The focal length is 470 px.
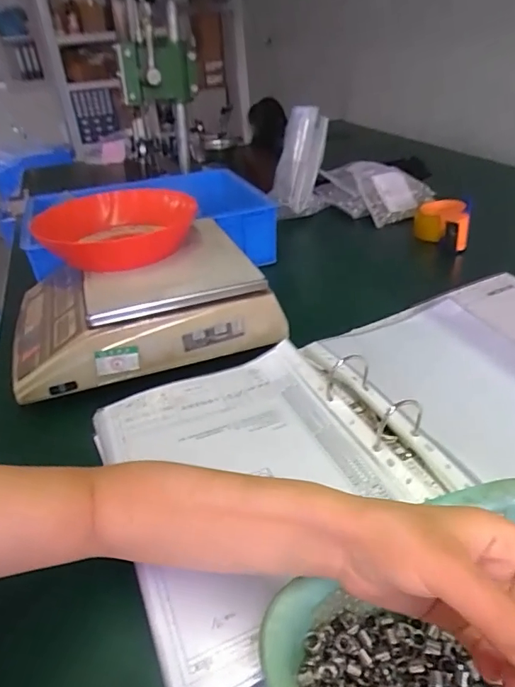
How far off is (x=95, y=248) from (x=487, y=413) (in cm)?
45.8

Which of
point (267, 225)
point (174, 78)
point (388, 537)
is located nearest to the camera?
point (388, 537)

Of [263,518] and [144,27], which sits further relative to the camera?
[144,27]

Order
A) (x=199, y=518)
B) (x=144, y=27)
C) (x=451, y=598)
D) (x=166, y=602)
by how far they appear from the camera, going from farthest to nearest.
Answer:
(x=144, y=27) > (x=166, y=602) > (x=199, y=518) > (x=451, y=598)

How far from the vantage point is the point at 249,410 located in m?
0.493

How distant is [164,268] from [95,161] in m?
0.991

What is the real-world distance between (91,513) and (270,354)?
0.288 meters

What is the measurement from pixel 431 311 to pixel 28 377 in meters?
0.510

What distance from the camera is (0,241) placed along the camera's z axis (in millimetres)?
2083

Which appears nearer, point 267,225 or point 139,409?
point 139,409

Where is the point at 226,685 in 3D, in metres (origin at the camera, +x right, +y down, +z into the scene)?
(-0.019, 0.209, 0.288)

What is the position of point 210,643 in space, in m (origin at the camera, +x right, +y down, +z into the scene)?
(-0.031, 0.196, 0.307)

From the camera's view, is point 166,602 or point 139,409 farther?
point 139,409

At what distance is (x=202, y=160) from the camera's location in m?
1.331

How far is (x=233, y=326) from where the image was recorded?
0.551 m

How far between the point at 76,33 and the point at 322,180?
209.8 cm

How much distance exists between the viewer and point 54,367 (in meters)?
0.501

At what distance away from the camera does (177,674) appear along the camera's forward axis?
0.291 metres

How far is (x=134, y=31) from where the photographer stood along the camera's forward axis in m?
0.913

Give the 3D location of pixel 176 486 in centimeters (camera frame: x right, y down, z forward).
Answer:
(-5.3, 9.4, 31.1)

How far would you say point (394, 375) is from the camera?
1.823 feet

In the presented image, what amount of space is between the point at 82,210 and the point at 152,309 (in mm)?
217

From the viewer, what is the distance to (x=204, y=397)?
0.509 m
